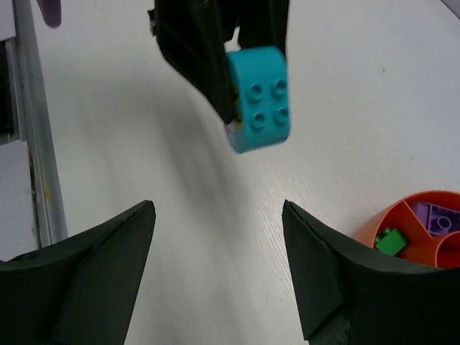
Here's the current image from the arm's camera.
Is the gripper going to be short of the teal lego at (257, 68) even after moving 0.03 m in the direction it points?
[1] Yes
[2] No
Answer: 1
Figure out whether the teal lego at (257, 68) lies left or right of the hand.
[1] right
[2] left
Answer: 1
Fingertips to the purple lego at (441, 221), what's the distance?
[1] 0.395 m
[2] 0.266 m
Answer: 2
